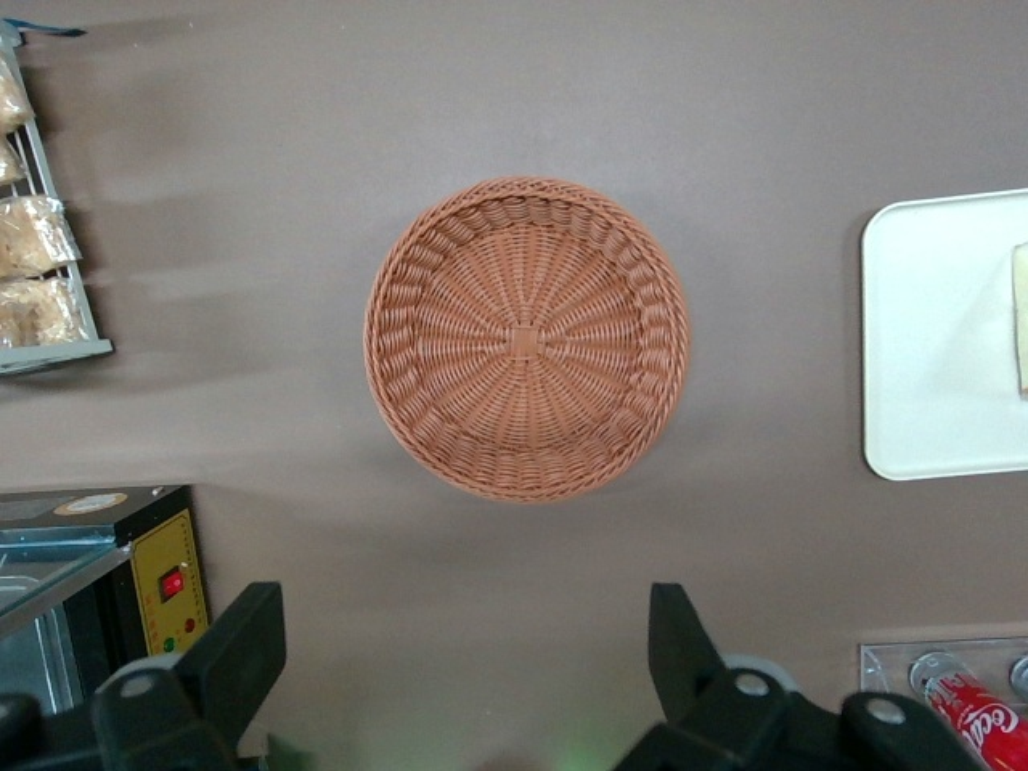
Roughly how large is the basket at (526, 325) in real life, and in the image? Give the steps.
Physical span: about 29.4 cm
Edge pixels: (526, 177), (526, 501)
Span in pixels = 501 - 177 = 324 px
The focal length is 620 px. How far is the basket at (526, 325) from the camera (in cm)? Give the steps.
Distance = focal length * physical span / span in pixels = 620 * 29.4 / 324 = 56.3 cm
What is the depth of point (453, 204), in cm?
54.7
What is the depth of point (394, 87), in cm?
58.4
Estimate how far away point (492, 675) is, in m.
0.674
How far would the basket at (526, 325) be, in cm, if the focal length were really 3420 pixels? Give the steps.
Distance = focal length * physical span / span in pixels = 3420 * 29.4 / 324 = 310.3 cm
